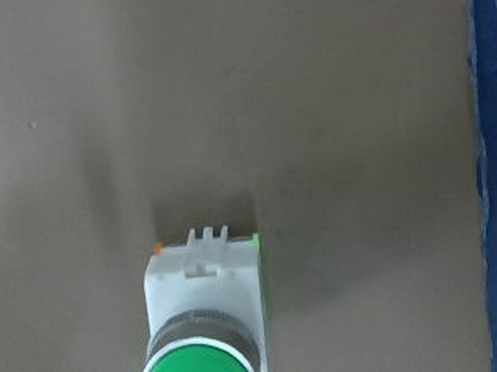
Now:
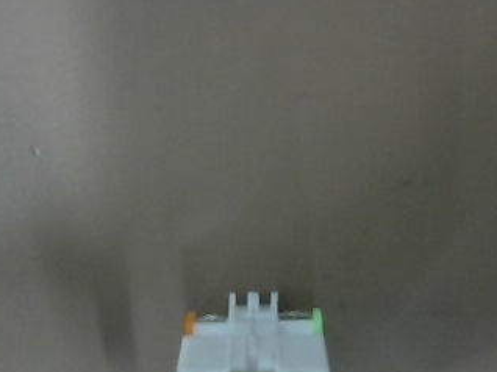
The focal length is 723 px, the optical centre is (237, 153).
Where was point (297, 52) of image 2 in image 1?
[225, 35]
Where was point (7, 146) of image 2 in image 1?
[10, 122]
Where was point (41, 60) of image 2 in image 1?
[32, 54]
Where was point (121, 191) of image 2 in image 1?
[99, 152]
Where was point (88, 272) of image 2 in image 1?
[78, 219]
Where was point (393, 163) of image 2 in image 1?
[307, 116]
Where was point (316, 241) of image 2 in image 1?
[253, 182]
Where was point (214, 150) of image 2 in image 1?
[169, 115]
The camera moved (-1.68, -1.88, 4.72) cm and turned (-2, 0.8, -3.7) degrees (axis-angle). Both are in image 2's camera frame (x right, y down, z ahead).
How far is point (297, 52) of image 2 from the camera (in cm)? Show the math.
Same point in image 1: (225, 35)
Lens distortion: small
With the camera's turn undone = (225, 35) rotated by (2, -0.8, 3.7) degrees = (223, 8)
Shift in x = 223 − 297 = -74 px
Pixels from centre = 223 − 237 = -14 px
Depth = (focal length × move right − pixels from centre × move ahead) ÷ shift = (723 × (-1.68) − (-14) × 4.72) ÷ (-74) = (-1214.64 − (-66.08)) ÷ (-74) = -1148.56 ÷ (-74) = 15.5 cm
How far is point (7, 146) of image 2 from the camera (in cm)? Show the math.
Same point in image 1: (10, 122)
Lens distortion: small
With the camera's turn undone = (10, 122) rotated by (2, -0.8, 3.7) degrees = (2, 81)
Shift in y = 81 − 146 = -65 px
Pixels from centre = 81 − 153 = -72 px
Depth = (focal length × move down − pixels from centre × move ahead) ÷ shift = (723 × (-1.88) − (-72) × 4.72) ÷ (-65) = (-1359.24 − (-339.84)) ÷ (-65) = -1019.4 ÷ (-65) = 15.7 cm
